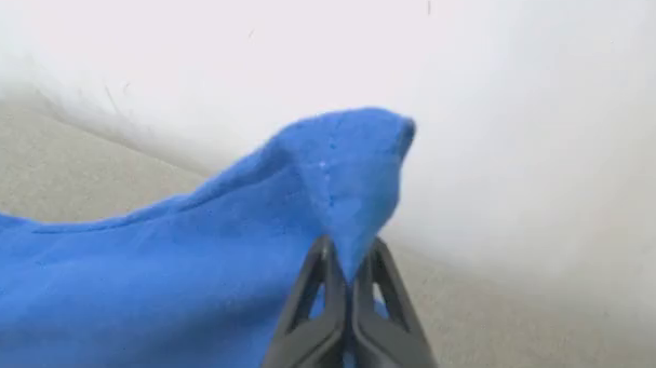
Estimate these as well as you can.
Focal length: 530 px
| range to the spot at column 336, row 11 | 49.0 centimetres |
| range to the spot at column 160, row 187 | 56.4 centimetres |
| range to the spot at column 471, row 158 | 50.2 centimetres |
| range to the spot at column 50, row 57 | 75.7 centimetres |
